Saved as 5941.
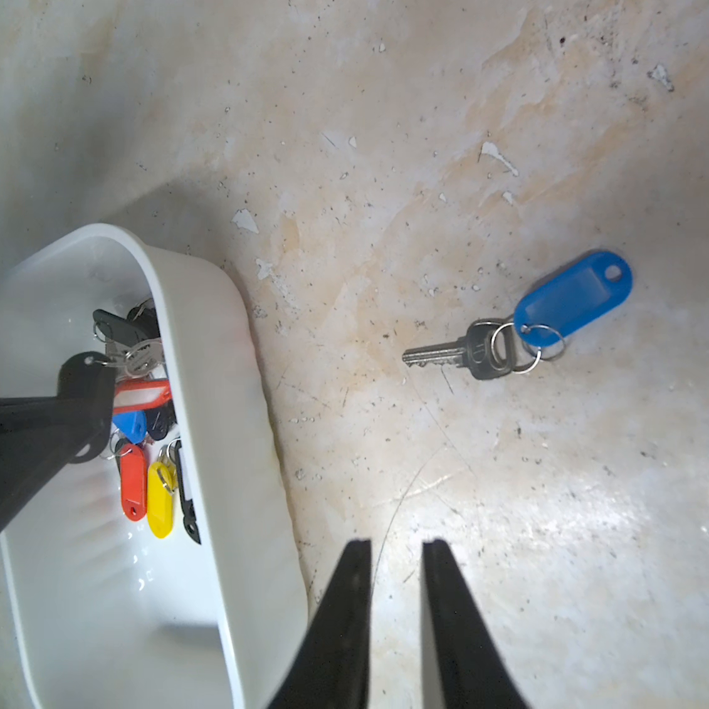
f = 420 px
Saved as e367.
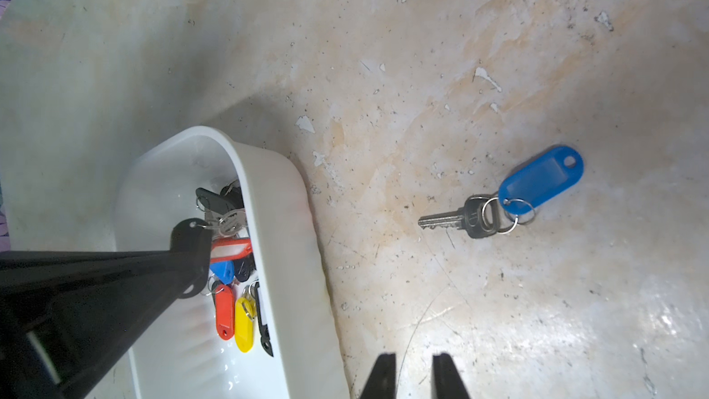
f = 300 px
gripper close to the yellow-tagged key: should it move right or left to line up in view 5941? left
